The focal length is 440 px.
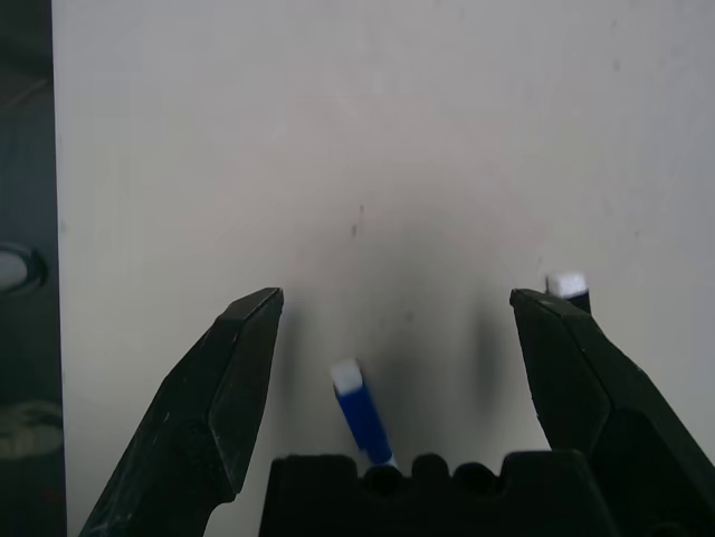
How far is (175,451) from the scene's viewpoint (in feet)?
0.235

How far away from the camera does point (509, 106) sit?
16.0 cm

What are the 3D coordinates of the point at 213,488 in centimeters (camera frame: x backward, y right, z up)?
(-8.3, -2.6, -4.2)

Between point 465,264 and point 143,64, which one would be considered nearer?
point 143,64

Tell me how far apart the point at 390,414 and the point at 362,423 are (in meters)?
0.015

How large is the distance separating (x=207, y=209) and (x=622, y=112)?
15.8cm

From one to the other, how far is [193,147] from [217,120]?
1.2 cm

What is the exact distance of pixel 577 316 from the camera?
0.101 meters

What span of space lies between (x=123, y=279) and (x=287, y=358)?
0.062m

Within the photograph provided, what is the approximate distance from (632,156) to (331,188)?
0.119 m

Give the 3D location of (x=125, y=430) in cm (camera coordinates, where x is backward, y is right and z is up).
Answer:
(-15.4, -7.9, -5.8)

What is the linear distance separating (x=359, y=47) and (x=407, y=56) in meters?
0.017

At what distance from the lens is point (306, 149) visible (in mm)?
151

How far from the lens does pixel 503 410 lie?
17.9 cm

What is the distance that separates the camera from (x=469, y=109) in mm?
158

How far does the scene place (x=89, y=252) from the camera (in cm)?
14.3

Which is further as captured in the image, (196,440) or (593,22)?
(593,22)

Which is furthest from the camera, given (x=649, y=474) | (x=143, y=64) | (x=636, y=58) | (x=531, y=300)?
(x=636, y=58)

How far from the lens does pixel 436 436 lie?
0.576 feet

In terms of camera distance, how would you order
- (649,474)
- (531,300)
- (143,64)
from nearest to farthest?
(649,474), (531,300), (143,64)

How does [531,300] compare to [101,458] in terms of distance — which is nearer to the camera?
[531,300]

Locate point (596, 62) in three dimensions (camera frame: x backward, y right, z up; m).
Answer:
(-0.163, 0.091, 0.075)

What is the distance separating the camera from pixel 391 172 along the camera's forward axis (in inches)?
6.17
